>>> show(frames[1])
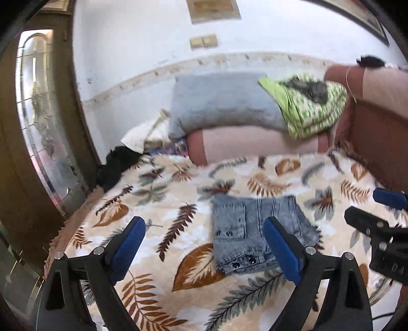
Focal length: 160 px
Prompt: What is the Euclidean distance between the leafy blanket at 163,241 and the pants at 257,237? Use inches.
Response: 9.9 inches.

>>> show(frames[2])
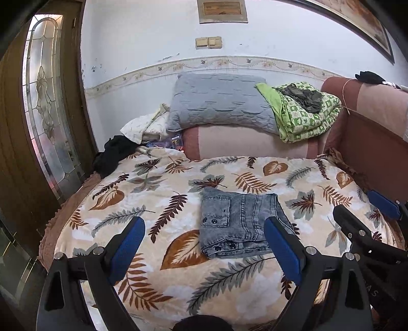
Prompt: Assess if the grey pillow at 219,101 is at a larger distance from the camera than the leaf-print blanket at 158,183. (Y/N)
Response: Y.

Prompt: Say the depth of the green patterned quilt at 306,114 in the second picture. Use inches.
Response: 24.2 inches.

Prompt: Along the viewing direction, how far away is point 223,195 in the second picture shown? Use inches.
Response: 19.0 inches.

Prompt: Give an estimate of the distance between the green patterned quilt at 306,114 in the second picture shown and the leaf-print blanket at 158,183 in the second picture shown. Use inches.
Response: 30.7 inches.

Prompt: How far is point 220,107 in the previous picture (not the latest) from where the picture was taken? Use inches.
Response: 27.6 inches.

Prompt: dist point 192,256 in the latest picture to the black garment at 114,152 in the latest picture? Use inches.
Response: 28.7 inches.

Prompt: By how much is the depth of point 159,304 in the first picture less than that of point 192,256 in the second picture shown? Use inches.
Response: 4.5 inches.

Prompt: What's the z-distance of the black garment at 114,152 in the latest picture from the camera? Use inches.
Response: 31.1 inches.

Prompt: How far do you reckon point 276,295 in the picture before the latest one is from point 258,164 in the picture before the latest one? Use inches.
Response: 22.3 inches.

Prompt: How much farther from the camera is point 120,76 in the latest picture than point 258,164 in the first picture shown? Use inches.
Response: 8.6 inches.

